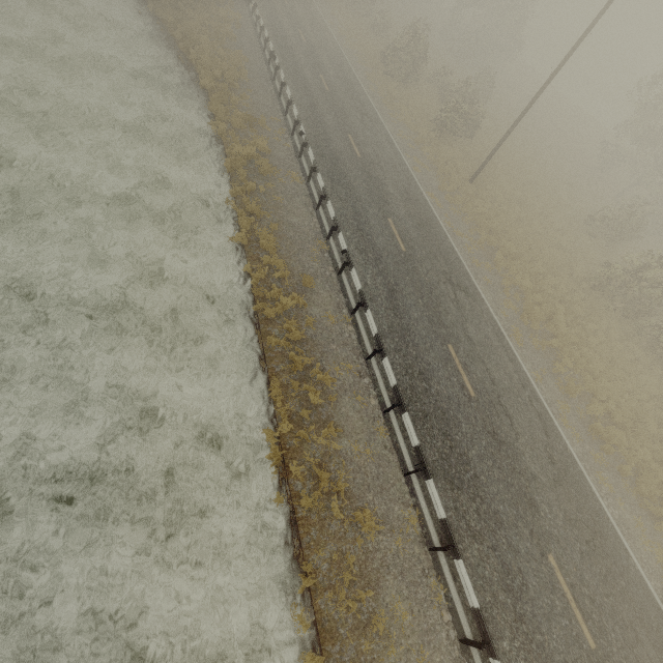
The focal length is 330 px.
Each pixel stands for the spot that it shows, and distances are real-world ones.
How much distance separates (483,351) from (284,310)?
28.0 ft

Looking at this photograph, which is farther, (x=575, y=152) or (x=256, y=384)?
(x=575, y=152)

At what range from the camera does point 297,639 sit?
7.80m

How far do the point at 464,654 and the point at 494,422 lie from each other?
6702 mm

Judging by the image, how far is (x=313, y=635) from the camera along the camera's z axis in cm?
782

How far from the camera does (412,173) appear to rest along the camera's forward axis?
20594 millimetres

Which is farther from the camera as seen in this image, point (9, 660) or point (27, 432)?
point (27, 432)

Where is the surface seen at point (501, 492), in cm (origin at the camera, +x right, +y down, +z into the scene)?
(554, 524, 1078)

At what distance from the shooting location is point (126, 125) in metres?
15.5

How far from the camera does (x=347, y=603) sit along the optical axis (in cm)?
795

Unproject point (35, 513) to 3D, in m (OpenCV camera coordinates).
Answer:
(-6.80, 4.18, 7.62)

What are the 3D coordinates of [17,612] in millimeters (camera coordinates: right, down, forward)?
(-6417, 5740, 6766)

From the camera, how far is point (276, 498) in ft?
29.3

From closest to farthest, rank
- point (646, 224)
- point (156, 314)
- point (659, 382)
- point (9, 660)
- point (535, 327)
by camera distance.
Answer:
point (9, 660)
point (156, 314)
point (535, 327)
point (659, 382)
point (646, 224)

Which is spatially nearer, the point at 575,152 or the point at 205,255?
the point at 205,255

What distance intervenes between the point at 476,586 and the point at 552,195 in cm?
2830

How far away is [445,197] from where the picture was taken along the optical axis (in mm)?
20547

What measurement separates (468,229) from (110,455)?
19896 mm

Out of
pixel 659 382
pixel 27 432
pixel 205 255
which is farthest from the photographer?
pixel 659 382
